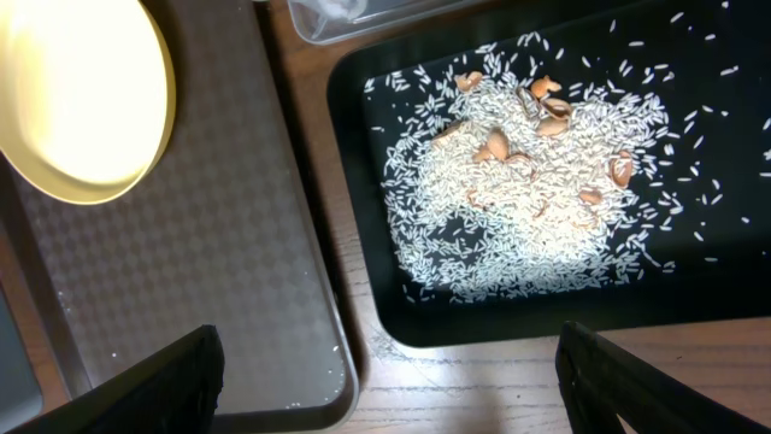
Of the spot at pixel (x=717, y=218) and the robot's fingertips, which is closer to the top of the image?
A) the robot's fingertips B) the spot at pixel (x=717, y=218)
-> B
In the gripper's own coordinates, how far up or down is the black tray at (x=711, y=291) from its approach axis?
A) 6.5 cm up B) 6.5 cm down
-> B
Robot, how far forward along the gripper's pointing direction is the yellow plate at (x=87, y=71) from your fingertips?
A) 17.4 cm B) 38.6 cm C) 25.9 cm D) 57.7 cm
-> C
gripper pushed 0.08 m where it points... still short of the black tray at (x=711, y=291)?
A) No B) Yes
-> B
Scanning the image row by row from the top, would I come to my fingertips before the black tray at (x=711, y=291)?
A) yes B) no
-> B
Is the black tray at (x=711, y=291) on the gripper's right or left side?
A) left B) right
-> B
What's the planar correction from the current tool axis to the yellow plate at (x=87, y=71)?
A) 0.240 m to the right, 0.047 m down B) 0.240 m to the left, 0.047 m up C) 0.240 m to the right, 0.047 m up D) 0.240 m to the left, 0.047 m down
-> B
